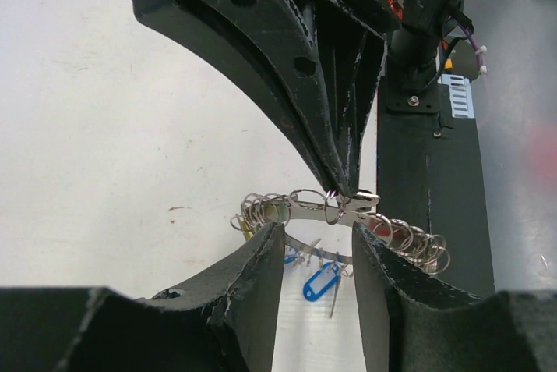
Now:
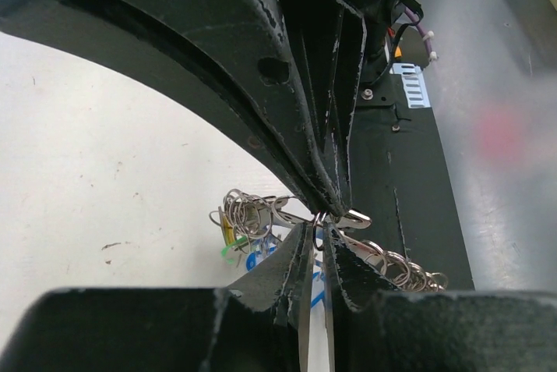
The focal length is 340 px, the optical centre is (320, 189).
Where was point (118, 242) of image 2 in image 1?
[181, 206]
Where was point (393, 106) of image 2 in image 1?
[437, 114]
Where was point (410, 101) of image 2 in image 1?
[454, 111]
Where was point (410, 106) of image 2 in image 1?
[454, 115]
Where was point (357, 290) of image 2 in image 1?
on the gripper
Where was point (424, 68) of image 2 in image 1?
[472, 80]
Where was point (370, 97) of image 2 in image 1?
[416, 103]
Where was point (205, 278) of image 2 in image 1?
hidden
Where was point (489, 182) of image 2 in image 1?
[525, 195]
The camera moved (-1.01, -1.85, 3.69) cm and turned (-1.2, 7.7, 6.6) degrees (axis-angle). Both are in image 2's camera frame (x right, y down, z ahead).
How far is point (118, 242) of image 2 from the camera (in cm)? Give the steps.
In image 1: (181, 206)
Lens distortion: small
With the camera's turn undone = (181, 206) rotated by (1.2, -7.7, -6.6) degrees = (127, 219)
Parallax in y = 219 - 242 = -23 px
Pixels from centre = 219 - 189 = 30 px
Depth = (focal length × move down - pixels from centre × move ahead) / parallax = (340 × (-1.85) - 30 × 3.69) / (-23) = (-629 - 110.7) / (-23) = -739.7 / (-23) = 32.2 cm
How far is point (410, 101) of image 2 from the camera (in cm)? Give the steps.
In image 1: (454, 111)
Lens distortion: small
With the camera's turn undone = (454, 111) rotated by (1.2, -7.7, -6.6) degrees = (395, 95)
Parallax in x = 395 - 410 = -15 px
Pixels from centre = 395 - 320 = 75 px
Depth = (focal length × move right - pixels from centre × move ahead) / parallax = (340 × (-1.01) - 75 × 3.69) / (-15) = (-343.4 - 276.75) / (-15) = -620.15 / (-15) = 41.3 cm
